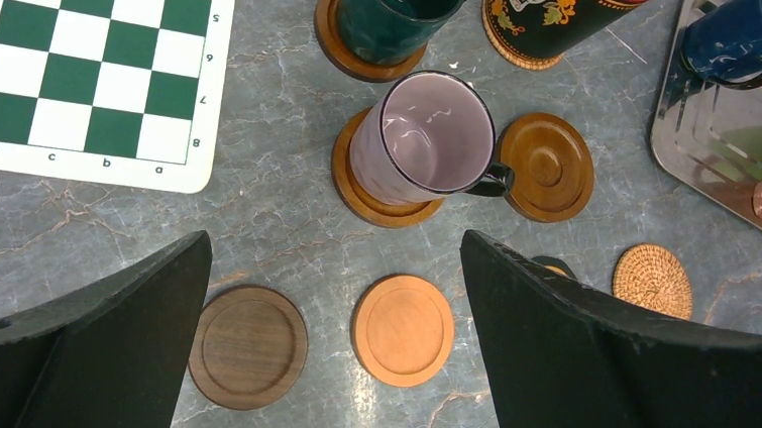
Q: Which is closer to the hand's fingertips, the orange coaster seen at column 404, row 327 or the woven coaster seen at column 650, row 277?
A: the orange coaster
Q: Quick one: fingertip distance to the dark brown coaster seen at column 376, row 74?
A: 27.3 centimetres
